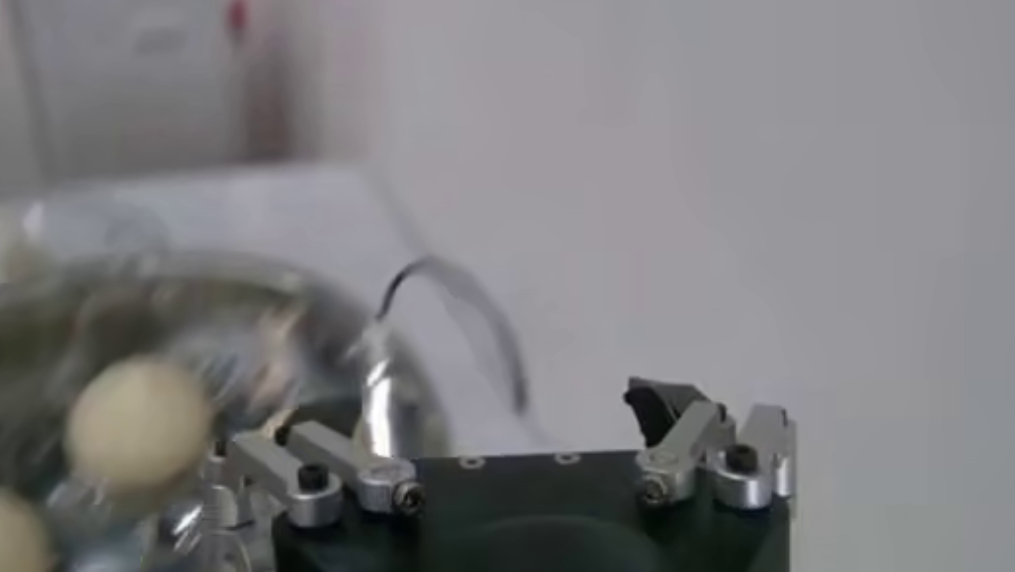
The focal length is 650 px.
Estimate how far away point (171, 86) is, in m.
1.063
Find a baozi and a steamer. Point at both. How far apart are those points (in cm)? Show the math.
Baozi: pixel (141, 422), depth ≈ 37.8 cm
Steamer: pixel (22, 297), depth ≈ 38.4 cm
Gap in the image plane ≈ 10.3 cm
Depth gap = 38.4 − 37.8 = 0.6 cm
Distance = √(gap in the image plane² + depth gap²) = √(10.3² + 0.6²) = 10.3 cm
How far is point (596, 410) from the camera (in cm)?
52.9
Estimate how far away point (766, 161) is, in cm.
34.8
